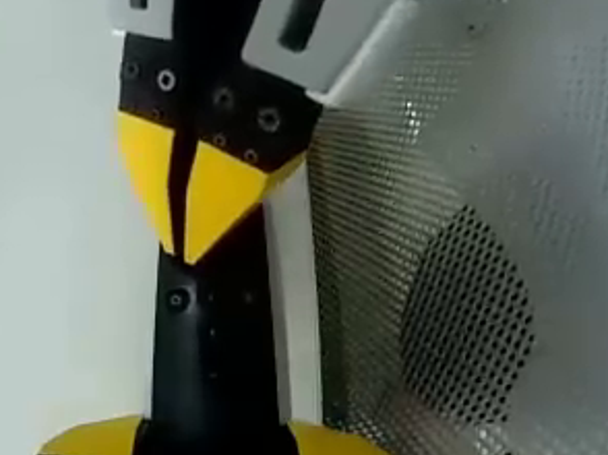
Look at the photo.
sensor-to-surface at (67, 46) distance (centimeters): 22
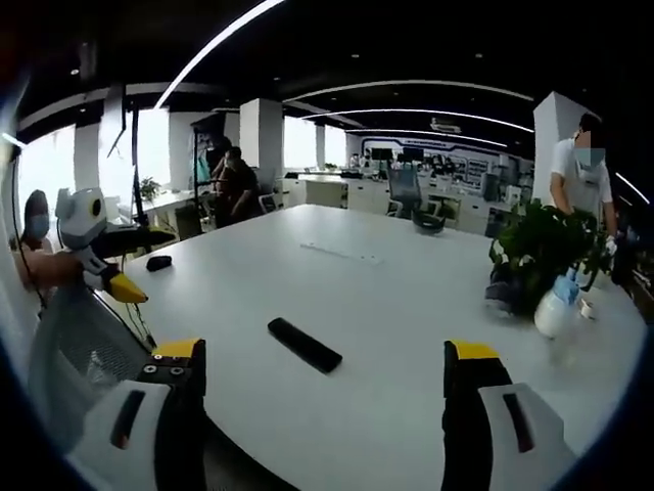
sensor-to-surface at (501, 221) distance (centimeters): 208
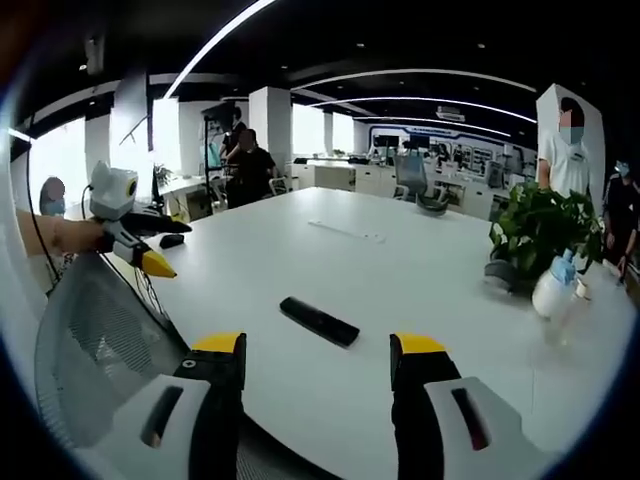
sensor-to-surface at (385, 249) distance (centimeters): 59
